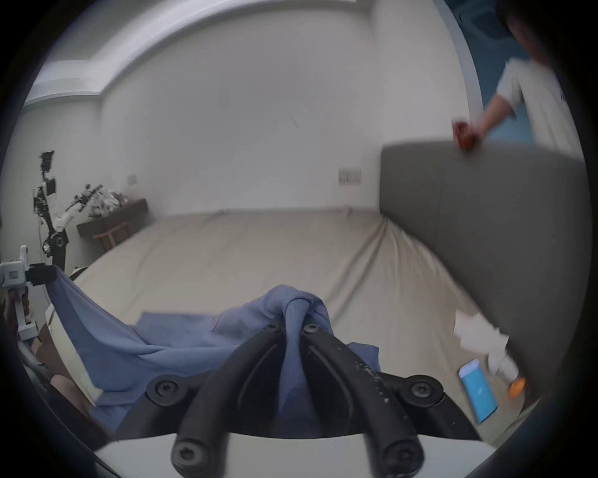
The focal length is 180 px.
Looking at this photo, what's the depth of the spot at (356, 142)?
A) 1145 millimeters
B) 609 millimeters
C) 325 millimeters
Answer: A
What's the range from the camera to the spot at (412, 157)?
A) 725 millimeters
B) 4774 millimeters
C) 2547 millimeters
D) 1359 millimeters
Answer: A
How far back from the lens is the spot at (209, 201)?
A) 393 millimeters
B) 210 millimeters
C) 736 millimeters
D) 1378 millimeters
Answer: D
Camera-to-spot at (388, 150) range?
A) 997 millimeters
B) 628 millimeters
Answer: A
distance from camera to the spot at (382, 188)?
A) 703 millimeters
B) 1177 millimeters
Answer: B
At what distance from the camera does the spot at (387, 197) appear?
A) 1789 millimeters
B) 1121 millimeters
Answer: B
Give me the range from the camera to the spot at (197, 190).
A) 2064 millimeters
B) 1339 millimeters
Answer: B
